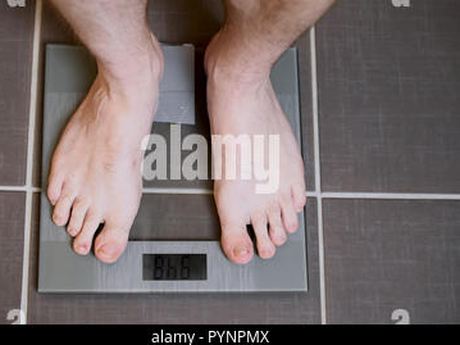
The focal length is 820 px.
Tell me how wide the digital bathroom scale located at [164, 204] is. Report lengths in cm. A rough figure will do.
Approximately 32 cm.
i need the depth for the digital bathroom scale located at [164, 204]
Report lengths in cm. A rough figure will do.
Depth: 95 cm.
